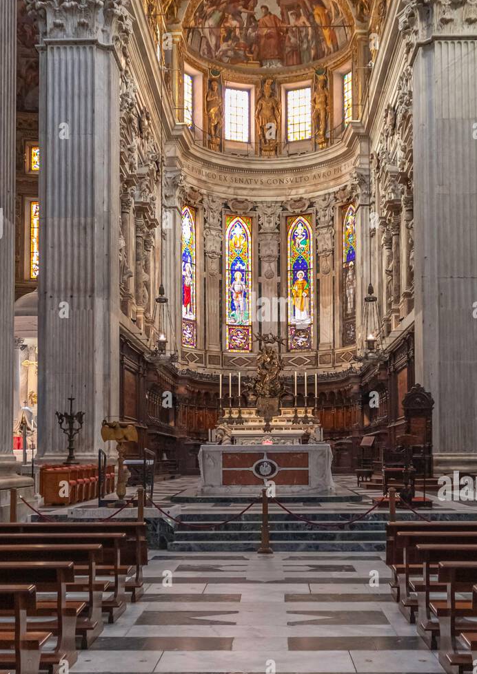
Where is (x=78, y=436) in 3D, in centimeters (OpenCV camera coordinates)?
(-345, 215, 2079)

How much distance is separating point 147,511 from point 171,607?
676 centimetres

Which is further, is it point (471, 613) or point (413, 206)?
point (413, 206)

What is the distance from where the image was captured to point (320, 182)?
1594 inches

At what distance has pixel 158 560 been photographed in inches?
508

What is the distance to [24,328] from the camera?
2641 centimetres

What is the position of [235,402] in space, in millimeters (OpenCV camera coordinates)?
(-124, 2671, 39168)

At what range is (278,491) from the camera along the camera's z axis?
61.1 ft

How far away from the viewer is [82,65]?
2235 cm

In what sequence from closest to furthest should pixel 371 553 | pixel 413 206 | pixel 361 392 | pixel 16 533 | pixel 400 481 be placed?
pixel 16 533
pixel 371 553
pixel 400 481
pixel 413 206
pixel 361 392

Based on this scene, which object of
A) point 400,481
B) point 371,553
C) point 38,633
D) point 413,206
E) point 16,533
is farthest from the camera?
point 413,206

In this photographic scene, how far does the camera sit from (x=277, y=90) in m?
42.1

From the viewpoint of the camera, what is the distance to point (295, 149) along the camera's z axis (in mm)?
41959

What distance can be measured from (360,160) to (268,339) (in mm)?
13888

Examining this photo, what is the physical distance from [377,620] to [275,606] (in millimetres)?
1125

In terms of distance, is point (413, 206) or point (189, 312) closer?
point (413, 206)

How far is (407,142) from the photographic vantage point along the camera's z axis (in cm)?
2524

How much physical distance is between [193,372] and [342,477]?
29.6 ft

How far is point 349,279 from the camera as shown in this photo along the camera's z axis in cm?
3944

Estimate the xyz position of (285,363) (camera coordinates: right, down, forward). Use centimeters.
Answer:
(196, 113, 4026)

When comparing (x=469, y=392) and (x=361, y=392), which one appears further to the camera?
(x=361, y=392)

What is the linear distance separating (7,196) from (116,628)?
7.20 metres

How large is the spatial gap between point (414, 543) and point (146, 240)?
2257 centimetres
